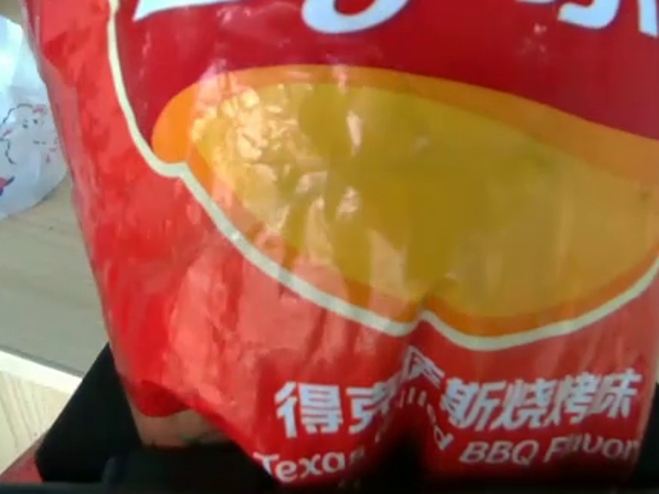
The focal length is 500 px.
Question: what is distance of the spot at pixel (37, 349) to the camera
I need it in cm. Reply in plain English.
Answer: Its depth is about 30 centimetres.

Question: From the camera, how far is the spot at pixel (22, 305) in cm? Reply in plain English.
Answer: Depth: 33 centimetres.

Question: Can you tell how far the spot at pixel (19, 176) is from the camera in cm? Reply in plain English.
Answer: About 42 centimetres from the camera.

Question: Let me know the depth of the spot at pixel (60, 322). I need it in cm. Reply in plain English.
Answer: 32 centimetres or so.

